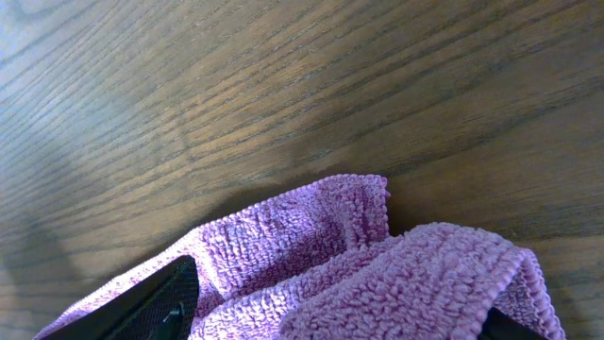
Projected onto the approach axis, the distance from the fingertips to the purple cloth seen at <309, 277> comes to 1 cm.
